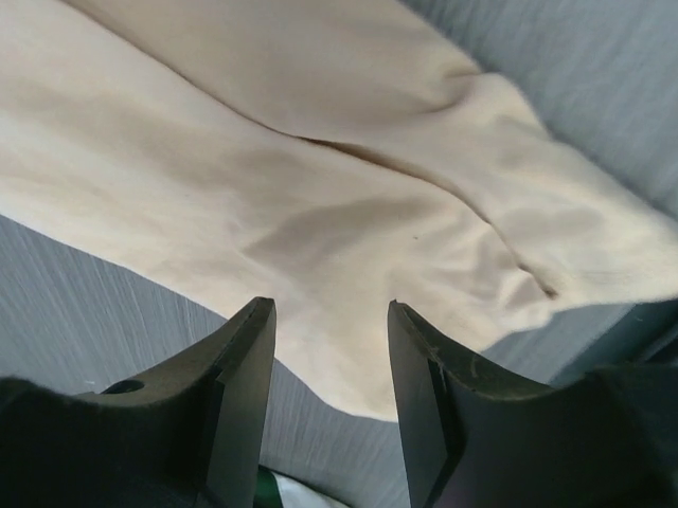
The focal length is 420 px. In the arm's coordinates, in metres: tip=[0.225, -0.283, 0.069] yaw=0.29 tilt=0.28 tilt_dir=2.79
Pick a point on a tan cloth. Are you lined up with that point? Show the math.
Tan cloth: at (309, 153)
Where the gripper would land: (356, 224)
Gap right in the image ~ -0.019 m
Gap up in the image ~ 0.033 m
Image right, in the arm's axes = (cos(yaw), sin(yaw)) = (cos(0.29), sin(0.29)) = (0.958, 0.286)
Image up, in the arm's axes = (-sin(yaw), cos(yaw)) = (-0.286, 0.958)
Move = gap right * image right + gap up * image up = -0.019 * (0.958, 0.286) + 0.033 * (-0.286, 0.958) = (-0.028, 0.026) m
Goal = tip + move = (0.225, -0.283) + (-0.028, 0.026) = (0.197, -0.257) m
Length of the move = sqrt((-0.028)**2 + 0.026**2) = 0.038 m
Lined up (within 0.02 m)? 0.038 >= 0.02, so no
